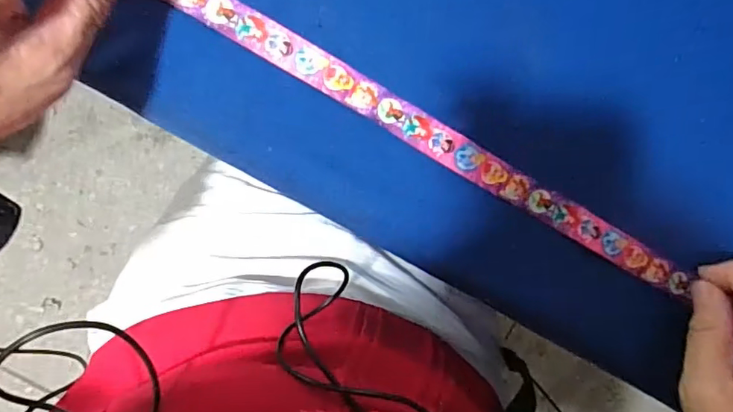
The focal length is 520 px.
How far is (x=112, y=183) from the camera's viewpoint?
0.96 meters

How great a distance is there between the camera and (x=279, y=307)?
1.291 ft

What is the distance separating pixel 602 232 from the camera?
325mm

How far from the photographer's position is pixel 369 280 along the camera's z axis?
1.497 ft

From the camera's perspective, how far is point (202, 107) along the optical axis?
285mm

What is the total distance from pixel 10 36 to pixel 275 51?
126 millimetres

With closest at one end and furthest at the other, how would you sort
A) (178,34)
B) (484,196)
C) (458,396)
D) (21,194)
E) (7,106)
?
(7,106), (178,34), (484,196), (458,396), (21,194)

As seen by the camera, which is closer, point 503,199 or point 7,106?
point 7,106

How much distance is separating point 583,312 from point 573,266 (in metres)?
0.03

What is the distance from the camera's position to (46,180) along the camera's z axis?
94.5 centimetres

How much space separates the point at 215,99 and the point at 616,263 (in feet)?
0.85

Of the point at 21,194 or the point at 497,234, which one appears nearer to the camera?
the point at 497,234

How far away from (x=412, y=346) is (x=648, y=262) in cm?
16.5

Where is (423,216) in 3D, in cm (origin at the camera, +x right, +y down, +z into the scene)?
(3.4, 0.6, 31.8)

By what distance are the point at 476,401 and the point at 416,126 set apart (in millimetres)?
201

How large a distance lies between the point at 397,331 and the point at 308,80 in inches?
7.59

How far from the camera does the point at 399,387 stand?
0.34 meters

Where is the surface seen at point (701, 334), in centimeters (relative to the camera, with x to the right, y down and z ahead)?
(19.2, 7.3, 30.3)

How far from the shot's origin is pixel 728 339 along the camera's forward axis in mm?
292

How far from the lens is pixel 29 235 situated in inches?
37.26

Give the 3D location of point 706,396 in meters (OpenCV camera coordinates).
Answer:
(0.183, 0.102, 0.286)

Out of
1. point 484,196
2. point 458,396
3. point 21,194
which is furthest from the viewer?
point 21,194

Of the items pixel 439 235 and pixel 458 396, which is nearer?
pixel 439 235
